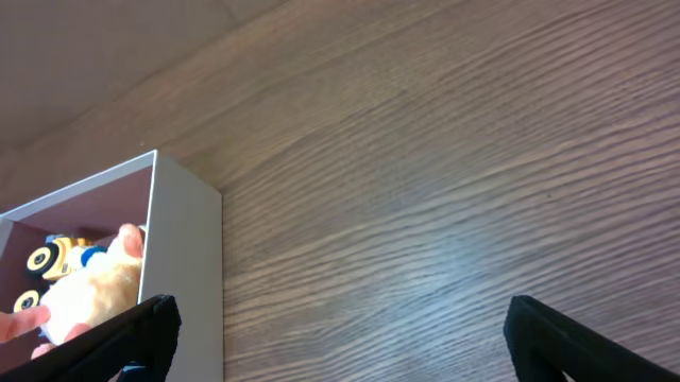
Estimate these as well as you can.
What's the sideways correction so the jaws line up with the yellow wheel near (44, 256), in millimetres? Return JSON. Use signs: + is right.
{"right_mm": -287}

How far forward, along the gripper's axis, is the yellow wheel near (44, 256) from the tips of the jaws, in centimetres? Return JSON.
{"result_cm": 20.1}

